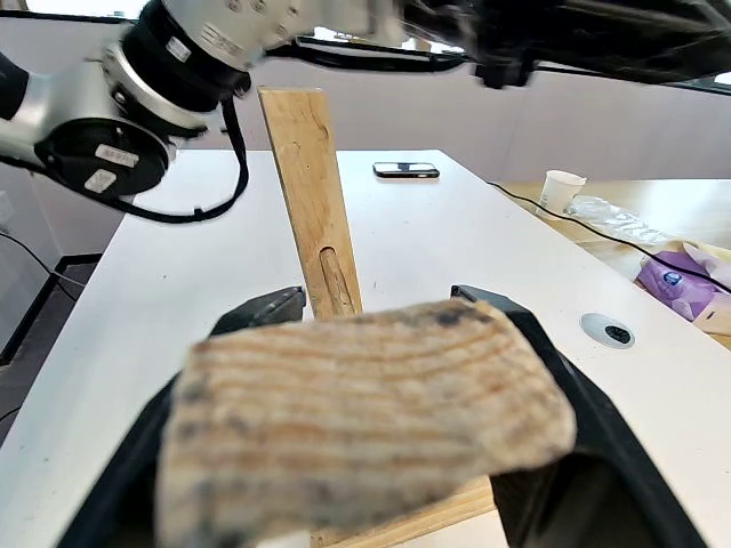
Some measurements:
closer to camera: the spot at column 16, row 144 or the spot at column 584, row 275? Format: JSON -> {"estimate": "spot at column 16, row 144"}
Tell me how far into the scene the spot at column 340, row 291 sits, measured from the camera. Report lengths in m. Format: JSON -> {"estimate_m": 0.138}
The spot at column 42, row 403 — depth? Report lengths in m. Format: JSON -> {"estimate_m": 0.277}
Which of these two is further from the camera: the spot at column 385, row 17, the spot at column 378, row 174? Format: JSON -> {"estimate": "spot at column 378, row 174"}
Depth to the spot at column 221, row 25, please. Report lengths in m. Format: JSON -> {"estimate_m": 0.185}
